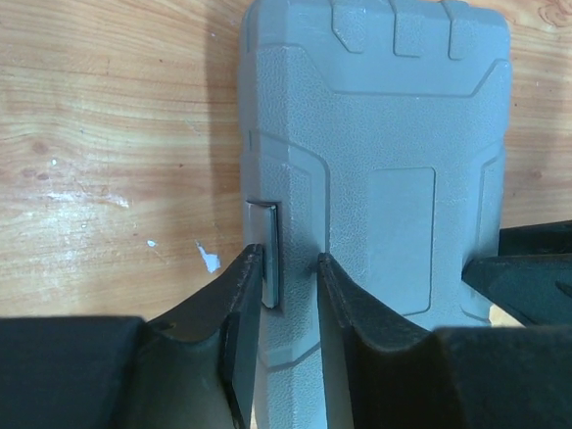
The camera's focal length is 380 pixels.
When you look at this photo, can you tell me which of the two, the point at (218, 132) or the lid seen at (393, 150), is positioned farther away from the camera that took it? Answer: point at (218, 132)
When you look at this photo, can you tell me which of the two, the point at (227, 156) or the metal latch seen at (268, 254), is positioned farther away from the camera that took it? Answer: point at (227, 156)
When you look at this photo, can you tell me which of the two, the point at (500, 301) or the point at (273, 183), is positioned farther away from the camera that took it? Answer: point at (500, 301)
